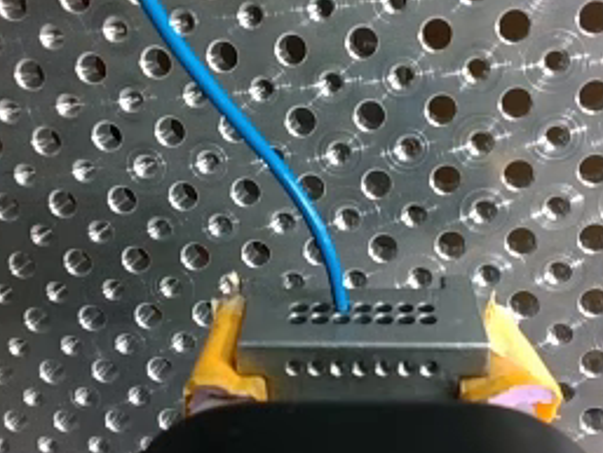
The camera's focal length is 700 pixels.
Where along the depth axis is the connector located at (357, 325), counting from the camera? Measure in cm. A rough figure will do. 13
